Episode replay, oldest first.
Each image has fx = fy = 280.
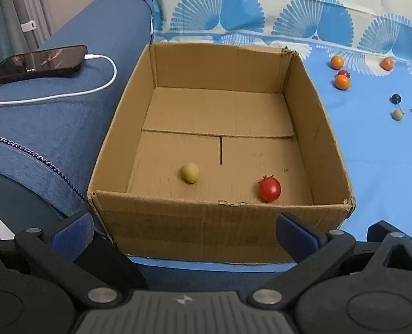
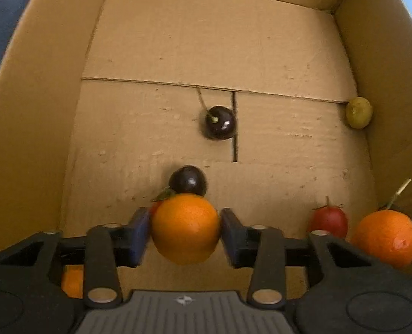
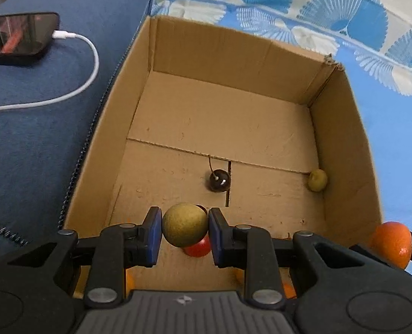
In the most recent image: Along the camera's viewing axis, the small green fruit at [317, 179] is 14 inches out.
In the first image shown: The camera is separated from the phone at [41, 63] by 14 inches.
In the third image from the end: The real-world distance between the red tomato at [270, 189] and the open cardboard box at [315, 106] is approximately 6 inches.
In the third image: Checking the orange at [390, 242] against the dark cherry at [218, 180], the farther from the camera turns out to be the dark cherry.
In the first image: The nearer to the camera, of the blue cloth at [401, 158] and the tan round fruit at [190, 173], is the tan round fruit.
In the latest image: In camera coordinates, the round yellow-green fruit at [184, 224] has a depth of 5 inches.
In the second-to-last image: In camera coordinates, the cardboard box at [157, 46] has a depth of 9 inches.
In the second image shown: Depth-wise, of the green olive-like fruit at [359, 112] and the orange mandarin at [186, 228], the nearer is the orange mandarin.
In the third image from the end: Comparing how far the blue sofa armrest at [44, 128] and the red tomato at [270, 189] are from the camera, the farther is the red tomato.
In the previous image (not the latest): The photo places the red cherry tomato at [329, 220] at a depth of 7 inches.
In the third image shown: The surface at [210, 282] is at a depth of 11 inches.
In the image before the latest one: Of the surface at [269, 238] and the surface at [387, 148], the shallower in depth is the surface at [269, 238].
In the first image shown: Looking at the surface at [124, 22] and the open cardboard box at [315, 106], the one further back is the surface at [124, 22].
